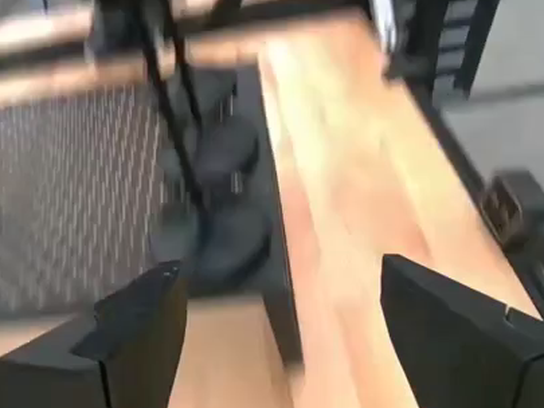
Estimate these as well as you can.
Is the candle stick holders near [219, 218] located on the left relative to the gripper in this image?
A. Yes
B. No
A.
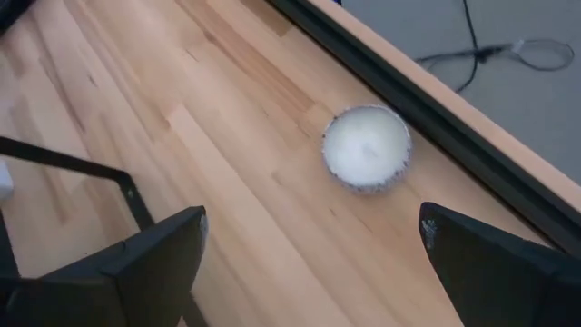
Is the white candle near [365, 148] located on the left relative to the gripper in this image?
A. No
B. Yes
A.
